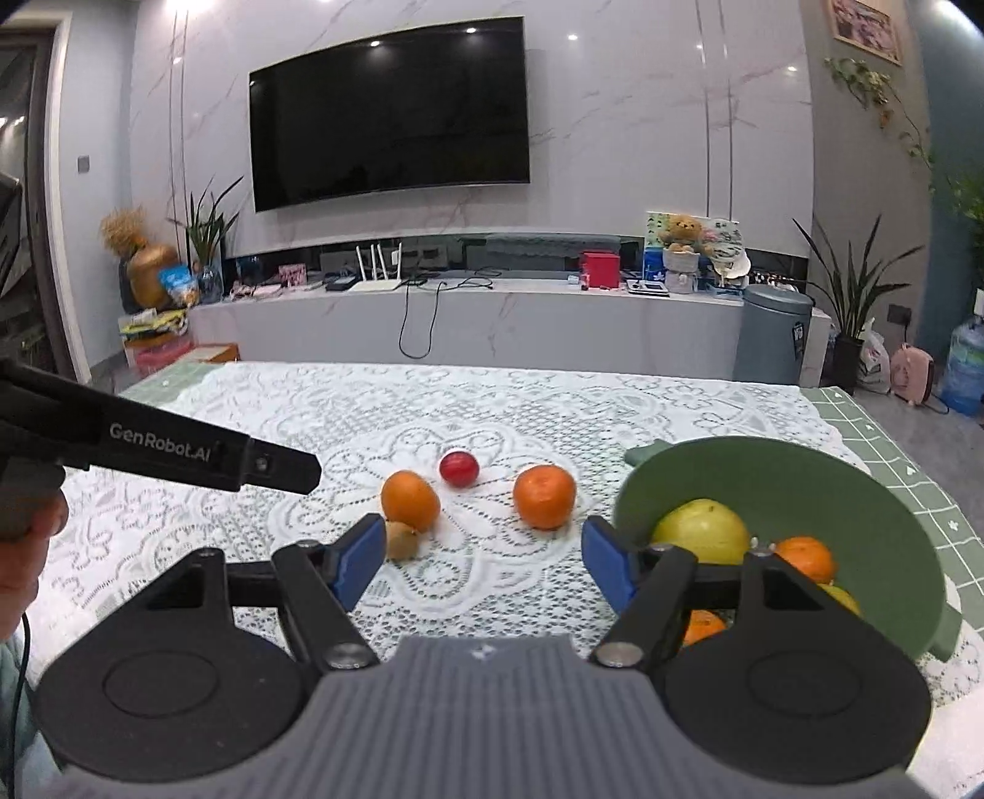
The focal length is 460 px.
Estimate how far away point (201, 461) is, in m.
0.118
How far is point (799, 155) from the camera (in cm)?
134.2
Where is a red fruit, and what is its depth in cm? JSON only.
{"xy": [459, 467], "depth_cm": 37.3}
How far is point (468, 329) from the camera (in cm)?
167.6
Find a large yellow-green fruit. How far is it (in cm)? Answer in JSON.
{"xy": [705, 528], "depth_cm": 23.2}
